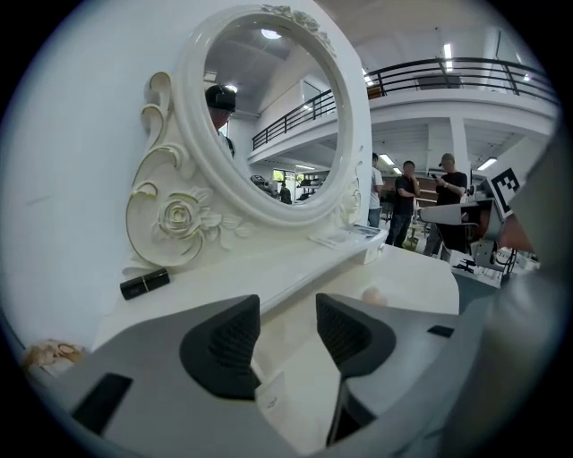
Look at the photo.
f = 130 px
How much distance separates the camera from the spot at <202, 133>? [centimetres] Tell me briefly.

About 15.5cm from the camera.

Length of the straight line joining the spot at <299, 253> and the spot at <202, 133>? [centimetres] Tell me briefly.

~27.8cm

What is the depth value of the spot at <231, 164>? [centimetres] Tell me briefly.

Its depth is about 19.3cm.

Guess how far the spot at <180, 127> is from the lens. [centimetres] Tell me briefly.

Approximately 13.6cm.

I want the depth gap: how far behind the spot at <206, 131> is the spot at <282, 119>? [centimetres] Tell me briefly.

The spot at <282, 119> is 413.1cm farther back.

